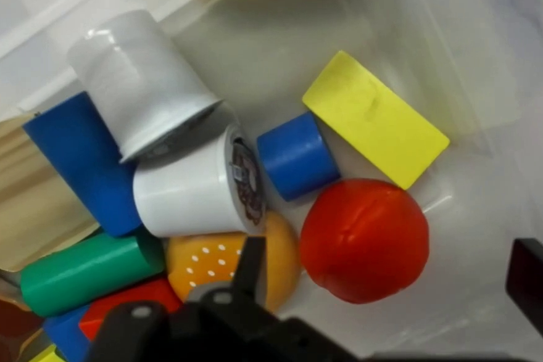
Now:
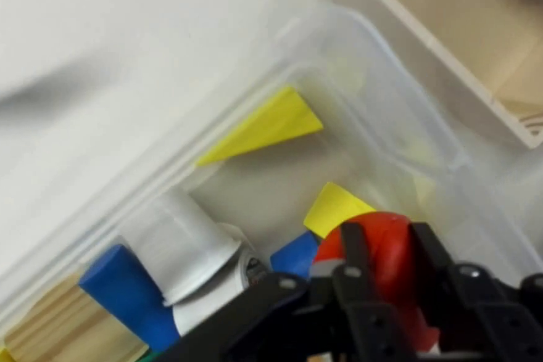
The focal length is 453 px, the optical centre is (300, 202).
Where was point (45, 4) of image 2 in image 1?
out of view
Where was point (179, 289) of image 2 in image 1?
[139, 138]
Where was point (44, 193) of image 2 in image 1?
out of view
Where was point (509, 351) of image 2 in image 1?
on the gripper
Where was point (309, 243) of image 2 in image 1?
[308, 126]
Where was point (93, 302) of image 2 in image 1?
[38, 154]
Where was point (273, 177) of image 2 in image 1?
[274, 36]
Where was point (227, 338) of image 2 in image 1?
on the gripper
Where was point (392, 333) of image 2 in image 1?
on the gripper
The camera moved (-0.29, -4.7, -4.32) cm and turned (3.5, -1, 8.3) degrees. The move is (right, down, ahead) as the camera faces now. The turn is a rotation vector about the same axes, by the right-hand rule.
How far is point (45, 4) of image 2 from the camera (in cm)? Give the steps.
Match in image 1: out of view, so can't triangulate
Depth ≈ 21.7 cm
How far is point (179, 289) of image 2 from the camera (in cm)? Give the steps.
Match in image 1: (139, 138)
Lens distortion: small
Without the rotation = (139, 138) rotated by (-3.5, 1, -8.3) degrees = (143, 189)
Parallax in y = 189 - 289 = -100 px
Pixels from centre = 189 - 202 = -13 px
Depth = (focal length · move down - pixels from centre · move ahead) / parallax = (453 · (-4.7) - (-13) · (-4.32)) / (-100) = (-2129.1 - 56.16) / (-100) = -2185.26 / (-100) = 21.9 cm
